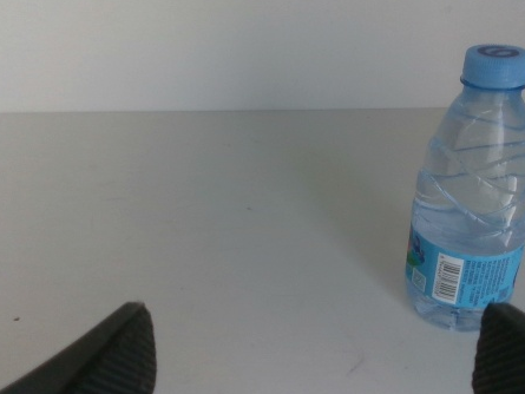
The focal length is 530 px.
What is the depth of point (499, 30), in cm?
58.2
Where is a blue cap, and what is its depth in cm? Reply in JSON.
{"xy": [496, 64], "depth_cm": 24.6}
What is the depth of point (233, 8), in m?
0.565
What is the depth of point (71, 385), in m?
0.082
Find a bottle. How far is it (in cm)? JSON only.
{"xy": [477, 173], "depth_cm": 27.0}
